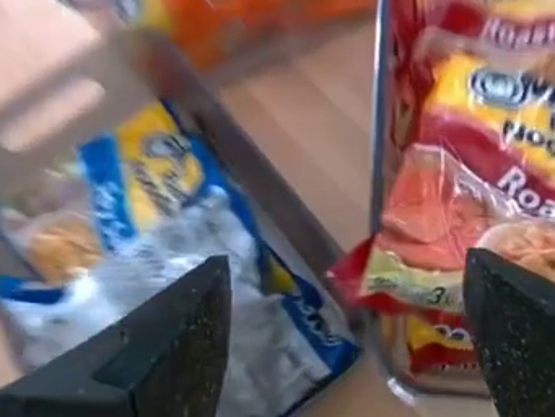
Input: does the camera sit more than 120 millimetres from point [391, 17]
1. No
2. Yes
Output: 2
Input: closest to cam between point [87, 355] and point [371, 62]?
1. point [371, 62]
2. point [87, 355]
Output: 2
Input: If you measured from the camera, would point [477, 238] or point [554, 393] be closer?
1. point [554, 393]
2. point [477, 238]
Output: 1
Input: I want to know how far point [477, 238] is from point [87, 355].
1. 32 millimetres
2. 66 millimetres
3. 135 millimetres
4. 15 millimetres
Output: 3
